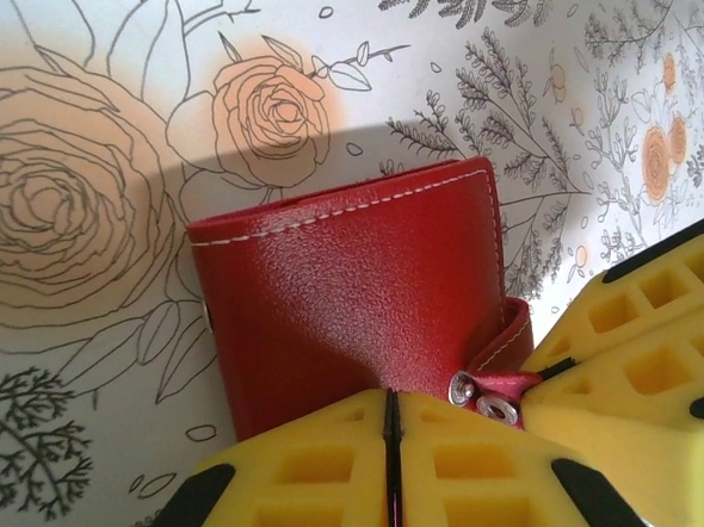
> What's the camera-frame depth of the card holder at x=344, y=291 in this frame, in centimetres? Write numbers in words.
Nine centimetres.
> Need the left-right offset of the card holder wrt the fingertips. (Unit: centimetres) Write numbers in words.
One centimetre to the left.
